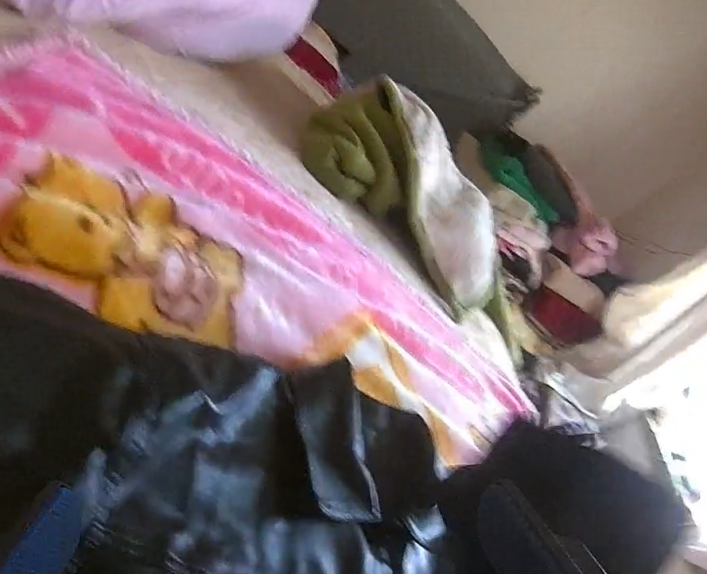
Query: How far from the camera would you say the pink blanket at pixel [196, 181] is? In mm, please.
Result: 454 mm
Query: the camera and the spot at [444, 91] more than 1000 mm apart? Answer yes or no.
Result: yes
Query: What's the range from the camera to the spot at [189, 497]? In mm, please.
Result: 223 mm
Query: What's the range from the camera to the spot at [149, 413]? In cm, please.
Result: 22.0 cm
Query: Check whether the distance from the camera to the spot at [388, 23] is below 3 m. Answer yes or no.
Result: yes
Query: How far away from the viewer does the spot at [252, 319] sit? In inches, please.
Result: 15.3 in
